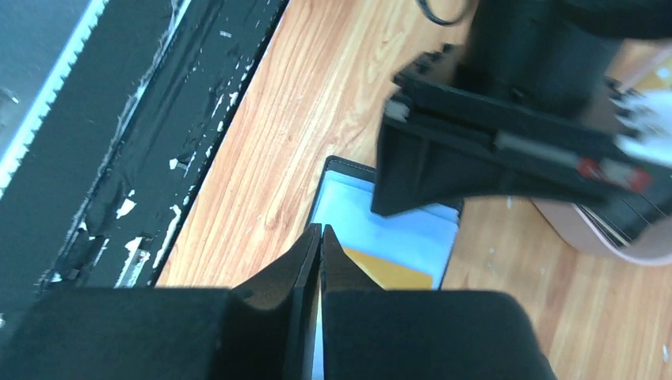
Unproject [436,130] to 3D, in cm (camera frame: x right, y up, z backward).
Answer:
(4.4, 2.5, -14.6)

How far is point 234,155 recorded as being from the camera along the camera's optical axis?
0.245 metres

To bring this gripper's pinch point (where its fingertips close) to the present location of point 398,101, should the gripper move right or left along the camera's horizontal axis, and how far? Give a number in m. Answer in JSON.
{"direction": "right", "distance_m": 0.032}

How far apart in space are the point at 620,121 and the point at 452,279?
152 mm

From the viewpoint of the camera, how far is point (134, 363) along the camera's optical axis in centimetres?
2.9

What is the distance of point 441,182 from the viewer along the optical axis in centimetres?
17.6

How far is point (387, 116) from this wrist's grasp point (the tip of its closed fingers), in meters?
0.060

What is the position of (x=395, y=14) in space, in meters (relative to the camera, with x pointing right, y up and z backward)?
(0.049, 0.136, -0.265)

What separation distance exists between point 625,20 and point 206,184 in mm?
232

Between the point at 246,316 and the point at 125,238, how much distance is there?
0.237m

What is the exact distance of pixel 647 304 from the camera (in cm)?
24.6

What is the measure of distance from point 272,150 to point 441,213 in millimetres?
128

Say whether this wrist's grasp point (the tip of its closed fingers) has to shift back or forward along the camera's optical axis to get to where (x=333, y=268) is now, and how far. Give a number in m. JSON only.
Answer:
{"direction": "back", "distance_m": 0.055}

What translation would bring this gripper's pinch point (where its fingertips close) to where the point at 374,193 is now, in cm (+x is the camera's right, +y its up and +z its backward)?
(3.1, 1.6, -5.7)

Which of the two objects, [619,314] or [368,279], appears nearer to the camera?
[368,279]

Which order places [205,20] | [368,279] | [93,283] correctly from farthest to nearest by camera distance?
[205,20] > [93,283] > [368,279]

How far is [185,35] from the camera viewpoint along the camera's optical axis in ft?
0.832

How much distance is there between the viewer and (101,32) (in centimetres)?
24.8

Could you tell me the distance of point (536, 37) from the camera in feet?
0.378

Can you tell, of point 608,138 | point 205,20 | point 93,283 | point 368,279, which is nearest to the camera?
point 368,279

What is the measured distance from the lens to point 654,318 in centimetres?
24.5

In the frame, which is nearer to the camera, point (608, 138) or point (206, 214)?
point (608, 138)

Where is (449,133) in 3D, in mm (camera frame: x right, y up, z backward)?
(49, 23, -144)

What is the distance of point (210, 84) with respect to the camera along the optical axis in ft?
0.824

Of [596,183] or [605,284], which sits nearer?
[596,183]

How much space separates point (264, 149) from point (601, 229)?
249 mm

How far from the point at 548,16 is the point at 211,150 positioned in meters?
0.211
